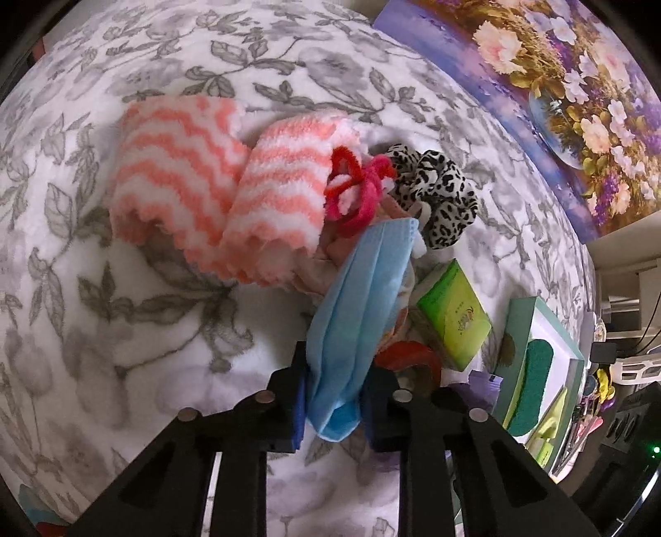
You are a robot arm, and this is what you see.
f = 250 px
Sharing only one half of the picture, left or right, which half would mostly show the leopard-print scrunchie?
right

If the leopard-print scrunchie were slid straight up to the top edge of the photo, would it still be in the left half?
no

